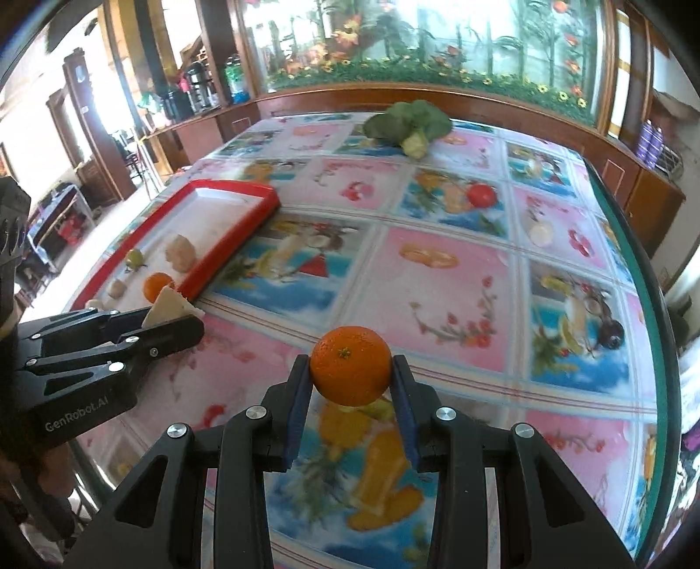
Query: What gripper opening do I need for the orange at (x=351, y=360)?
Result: 1.3 inches.
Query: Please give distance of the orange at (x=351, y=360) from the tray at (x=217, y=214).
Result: 12.1 inches.
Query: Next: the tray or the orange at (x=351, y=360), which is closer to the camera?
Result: The orange.
